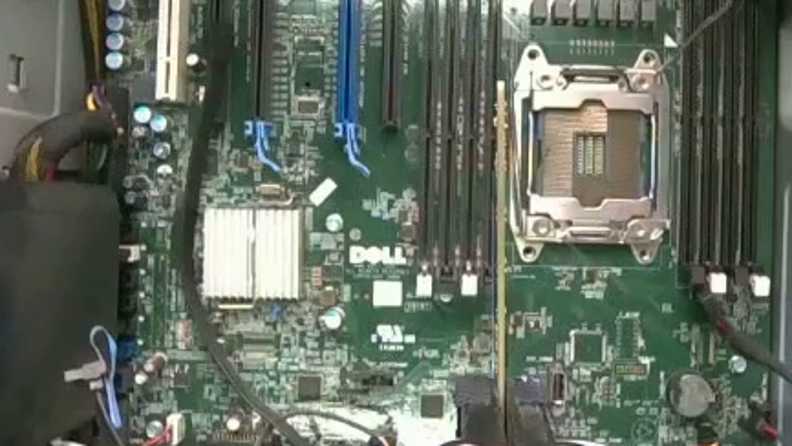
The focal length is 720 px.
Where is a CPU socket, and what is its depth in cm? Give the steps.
Pixel: (591, 141)
Edge pixels: (589, 243), (592, 65)
Apparent span = sqrt((592 - 589)**2 + (243 - 65)**2) = 178 px
Actual span ~ 8.6 cm
Distance from the camera = focal length * actual span / apparent span = 720 * 8.6 / 178 = 34.8 cm
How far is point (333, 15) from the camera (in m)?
0.348
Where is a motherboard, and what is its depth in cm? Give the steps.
Pixel: (416, 209)
Edge pixels: (130, 143), (772, 143)
Apparent span = 772 - 130 = 642 px
Actual span ~ 31.1 cm
Distance from the camera = focal length * actual span / apparent span = 720 * 31.1 / 642 = 34.9 cm
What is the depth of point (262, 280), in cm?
33.8
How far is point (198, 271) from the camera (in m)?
0.342
